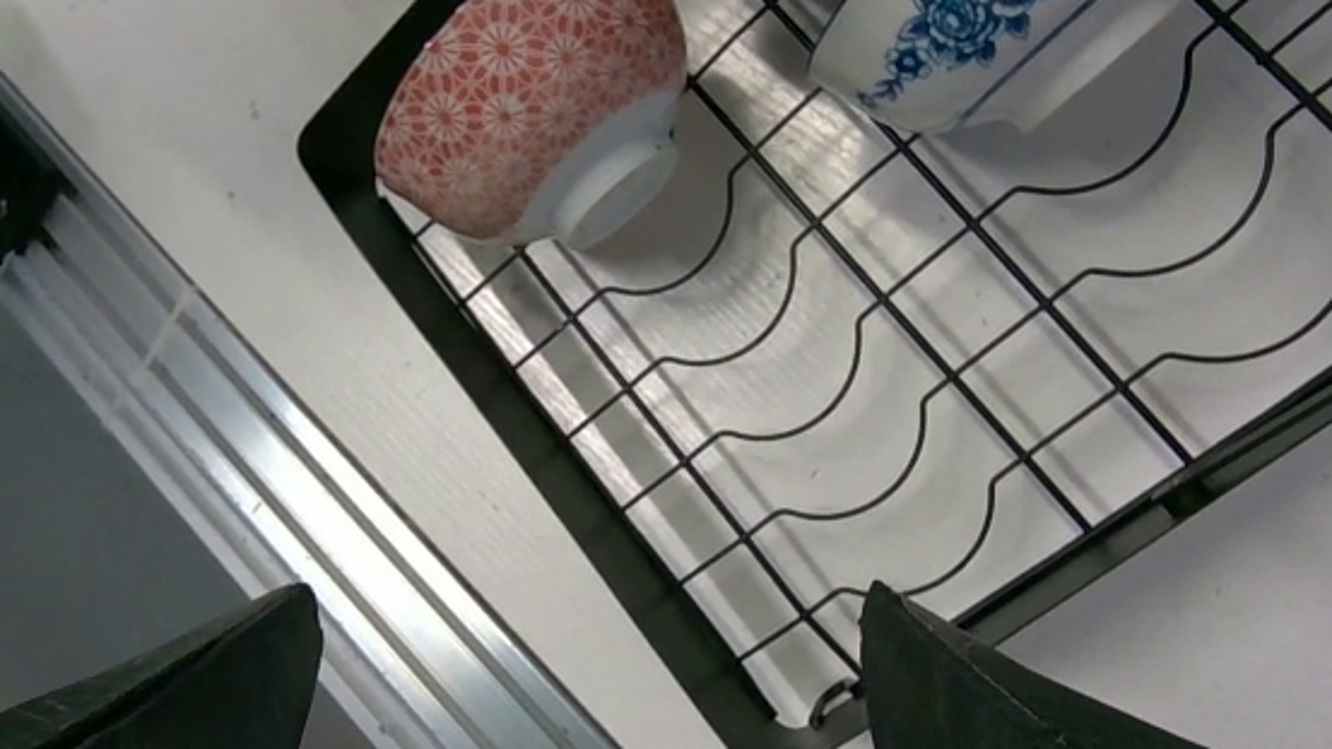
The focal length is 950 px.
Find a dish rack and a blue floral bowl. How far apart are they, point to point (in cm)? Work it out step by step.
Dish rack: pixel (962, 364), depth ≈ 32.4 cm
Blue floral bowl: pixel (981, 20), depth ≈ 23.3 cm
Gap across the image ≈ 7.9 cm
Depth gap = 32.4 − 23.3 = 9.1 cm
Straight-line distance = √(gap across the image² + depth gap²) = √(7.9² + 9.1²) = 12.1 cm
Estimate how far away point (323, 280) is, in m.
0.434
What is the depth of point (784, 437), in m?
0.346
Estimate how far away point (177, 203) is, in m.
0.463
